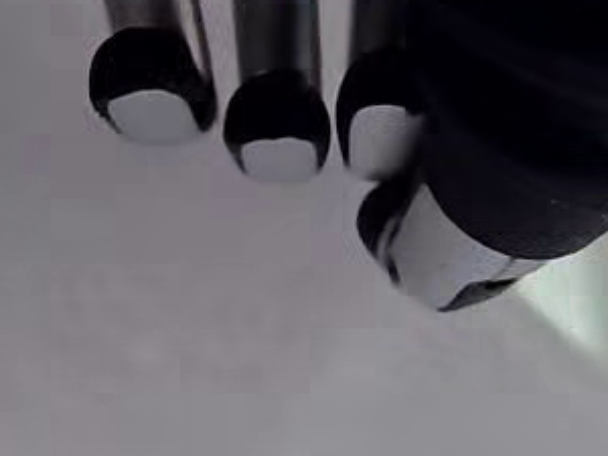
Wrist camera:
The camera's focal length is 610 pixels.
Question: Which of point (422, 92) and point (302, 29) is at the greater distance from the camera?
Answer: That would be point (302, 29).

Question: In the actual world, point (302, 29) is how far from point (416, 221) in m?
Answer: That's roughly 0.040 m.

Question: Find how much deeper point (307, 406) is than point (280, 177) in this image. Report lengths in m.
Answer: Around 0.742 m, I think.

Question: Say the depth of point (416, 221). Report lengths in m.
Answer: Around 0.087 m.

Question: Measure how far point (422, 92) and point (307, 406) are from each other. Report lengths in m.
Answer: Estimated: 0.818 m.

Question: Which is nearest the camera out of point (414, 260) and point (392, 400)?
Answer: Point (414, 260) is in front.

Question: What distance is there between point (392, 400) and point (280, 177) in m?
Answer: Roughly 0.805 m.

